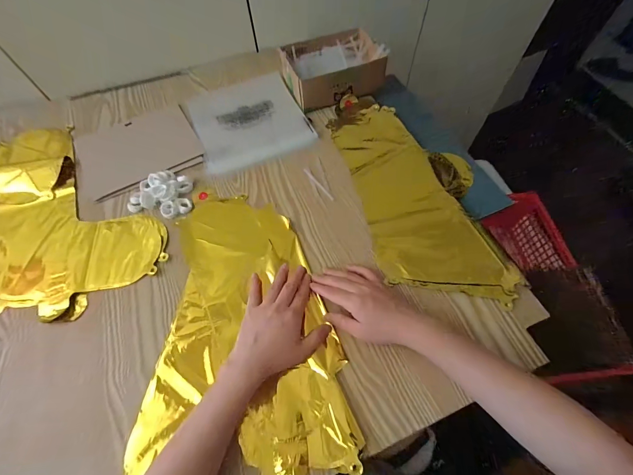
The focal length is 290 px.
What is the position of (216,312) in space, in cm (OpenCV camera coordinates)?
(-13.9, 10.4, 40.9)

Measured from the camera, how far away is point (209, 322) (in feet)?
1.32

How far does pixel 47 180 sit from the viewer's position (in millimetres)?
518

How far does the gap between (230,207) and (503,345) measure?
17.30 inches

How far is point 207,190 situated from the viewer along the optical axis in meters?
0.51

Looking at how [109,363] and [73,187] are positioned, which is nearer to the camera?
[109,363]

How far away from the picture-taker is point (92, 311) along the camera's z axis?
1.371 ft

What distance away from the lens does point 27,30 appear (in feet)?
1.80

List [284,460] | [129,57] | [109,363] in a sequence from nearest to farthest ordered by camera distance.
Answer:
[284,460]
[109,363]
[129,57]

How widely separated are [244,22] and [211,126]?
0.30 m

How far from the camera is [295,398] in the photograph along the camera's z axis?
352 mm

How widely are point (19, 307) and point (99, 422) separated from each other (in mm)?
217

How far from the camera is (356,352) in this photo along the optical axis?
0.38 m

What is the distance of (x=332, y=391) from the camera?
1.150ft

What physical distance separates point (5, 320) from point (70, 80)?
511mm

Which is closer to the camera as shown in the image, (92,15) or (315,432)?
(315,432)

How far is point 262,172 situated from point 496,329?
17.06 inches

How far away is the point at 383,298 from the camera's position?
369 millimetres

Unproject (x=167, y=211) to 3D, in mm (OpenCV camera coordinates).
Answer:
(-244, -43, 481)

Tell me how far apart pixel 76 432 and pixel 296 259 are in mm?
331

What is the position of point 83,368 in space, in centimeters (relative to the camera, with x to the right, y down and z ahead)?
(-30.2, 16.9, 38.2)

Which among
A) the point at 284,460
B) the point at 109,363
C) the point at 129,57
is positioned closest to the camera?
the point at 284,460

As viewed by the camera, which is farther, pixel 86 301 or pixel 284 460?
pixel 86 301
